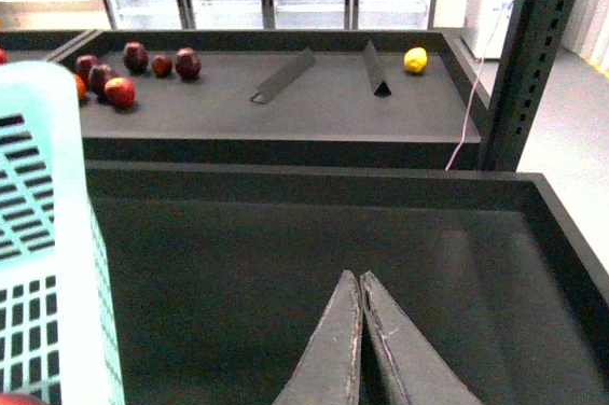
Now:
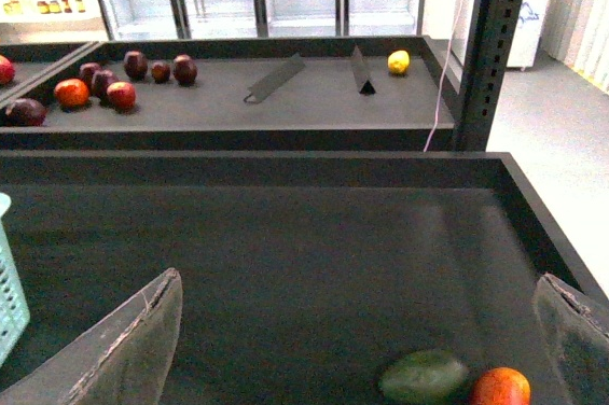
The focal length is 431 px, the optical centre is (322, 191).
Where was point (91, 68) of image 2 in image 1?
[87, 61]
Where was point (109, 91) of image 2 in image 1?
[107, 87]
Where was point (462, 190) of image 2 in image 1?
[489, 212]
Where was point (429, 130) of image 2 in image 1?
[455, 145]
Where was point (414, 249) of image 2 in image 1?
[439, 284]
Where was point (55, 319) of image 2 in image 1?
hidden
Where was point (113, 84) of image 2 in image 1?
[111, 80]
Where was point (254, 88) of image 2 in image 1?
[262, 86]
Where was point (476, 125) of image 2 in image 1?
[508, 143]
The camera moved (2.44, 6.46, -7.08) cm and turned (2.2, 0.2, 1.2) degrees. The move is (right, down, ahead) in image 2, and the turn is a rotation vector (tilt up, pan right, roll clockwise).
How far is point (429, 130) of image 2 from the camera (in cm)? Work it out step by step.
Match in image 1: (455, 145)
Lens distortion: small
With the camera's turn undone = (455, 145) rotated by (-2.2, -0.2, -1.2) degrees = (452, 159)
Shift in y = 159 − 130 = 29 px
Pixels from centre = 159 − 191 = -32 px
Depth = (focal length × move down − pixels from centre × move ahead) ÷ shift = (431 × 6.46 − (-32) × (-7.08)) ÷ 29 = (2784.26 − 226.56) ÷ 29 = 2557.7 ÷ 29 = 88.2 cm
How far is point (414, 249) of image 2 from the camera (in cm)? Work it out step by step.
Match in image 1: (439, 284)
Lens distortion: small
With the camera's turn undone = (439, 284) rotated by (-2.2, -0.2, -1.2) degrees = (441, 299)
Shift in y = 299 − 249 = 50 px
Pixels from centre = 299 − 191 = 108 px
Depth = (focal length × move down − pixels from centre × move ahead) ÷ shift = (431 × 6.46 − 108 × (-7.08)) ÷ 50 = (2784.26 − (-764.64)) ÷ 50 = 3548.9 ÷ 50 = 71.0 cm
